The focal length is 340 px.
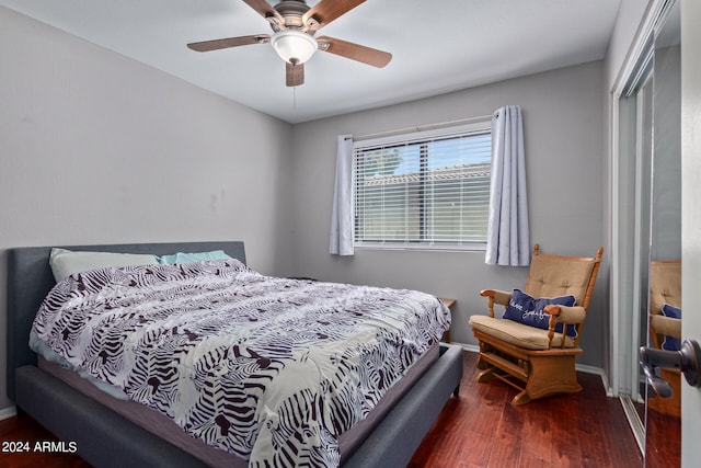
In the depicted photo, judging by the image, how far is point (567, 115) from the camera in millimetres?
2930

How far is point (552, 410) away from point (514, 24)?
2.60 meters

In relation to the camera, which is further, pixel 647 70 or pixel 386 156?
pixel 386 156

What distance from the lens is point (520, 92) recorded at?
3125 mm

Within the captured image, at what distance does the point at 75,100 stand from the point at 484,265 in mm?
3614

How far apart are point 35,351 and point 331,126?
339 cm

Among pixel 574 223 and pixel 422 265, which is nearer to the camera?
pixel 574 223

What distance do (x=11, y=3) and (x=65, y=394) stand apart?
7.74ft

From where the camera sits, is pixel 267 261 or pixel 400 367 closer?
pixel 400 367

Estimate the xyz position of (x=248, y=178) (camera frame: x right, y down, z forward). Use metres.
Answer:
(-1.15, -0.63, 3.85)

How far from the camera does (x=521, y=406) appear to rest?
2.29 m

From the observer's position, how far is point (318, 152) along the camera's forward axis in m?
4.31

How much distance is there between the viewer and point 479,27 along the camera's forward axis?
7.80 ft

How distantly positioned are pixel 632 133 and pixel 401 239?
2159 millimetres

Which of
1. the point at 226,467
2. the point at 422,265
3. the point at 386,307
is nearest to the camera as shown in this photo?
the point at 226,467

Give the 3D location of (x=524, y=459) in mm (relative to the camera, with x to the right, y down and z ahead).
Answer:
(894, 1162, 1765)

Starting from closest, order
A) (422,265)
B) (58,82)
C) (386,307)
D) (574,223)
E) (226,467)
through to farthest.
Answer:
1. (226,467)
2. (386,307)
3. (58,82)
4. (574,223)
5. (422,265)

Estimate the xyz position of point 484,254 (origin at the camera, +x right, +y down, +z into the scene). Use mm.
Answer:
(1301, 202, 3322)

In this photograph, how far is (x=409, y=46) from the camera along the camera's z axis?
103 inches

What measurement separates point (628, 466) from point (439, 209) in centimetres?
240

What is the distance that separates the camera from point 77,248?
8.00ft

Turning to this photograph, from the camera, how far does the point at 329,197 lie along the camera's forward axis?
4.24 metres

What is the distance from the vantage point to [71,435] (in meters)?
1.69
